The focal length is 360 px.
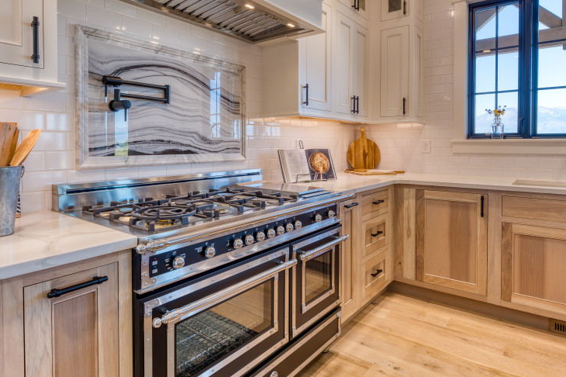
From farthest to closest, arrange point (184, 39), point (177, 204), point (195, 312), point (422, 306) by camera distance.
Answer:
point (422, 306) > point (184, 39) > point (177, 204) > point (195, 312)

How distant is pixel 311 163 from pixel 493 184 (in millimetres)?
1279

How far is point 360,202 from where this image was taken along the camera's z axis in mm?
2428

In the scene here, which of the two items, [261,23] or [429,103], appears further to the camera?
[429,103]

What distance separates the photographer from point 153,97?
72.1 inches

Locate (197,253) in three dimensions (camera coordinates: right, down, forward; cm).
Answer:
(-31, 23, 128)

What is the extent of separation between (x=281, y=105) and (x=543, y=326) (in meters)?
2.33

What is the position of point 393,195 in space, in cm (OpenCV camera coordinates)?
(88, 4, 293)

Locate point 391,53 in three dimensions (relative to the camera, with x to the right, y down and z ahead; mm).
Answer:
(978, -1220, 3186)

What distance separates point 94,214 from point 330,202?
1217mm

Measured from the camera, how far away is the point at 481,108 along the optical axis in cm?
322

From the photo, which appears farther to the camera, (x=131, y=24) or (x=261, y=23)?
(x=261, y=23)

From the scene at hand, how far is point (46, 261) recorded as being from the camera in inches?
35.6

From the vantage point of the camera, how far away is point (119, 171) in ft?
5.68

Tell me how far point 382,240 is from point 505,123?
1.52 m

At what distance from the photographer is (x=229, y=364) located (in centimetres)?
146

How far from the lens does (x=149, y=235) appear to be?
1.13 metres

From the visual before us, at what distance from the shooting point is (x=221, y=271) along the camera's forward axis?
1393mm

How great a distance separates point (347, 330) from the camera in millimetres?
2484

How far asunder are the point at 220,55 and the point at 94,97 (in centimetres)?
86

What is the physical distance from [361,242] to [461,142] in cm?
151

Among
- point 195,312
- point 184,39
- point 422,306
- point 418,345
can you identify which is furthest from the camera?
point 422,306

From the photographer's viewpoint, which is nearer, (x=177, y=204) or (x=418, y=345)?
(x=177, y=204)
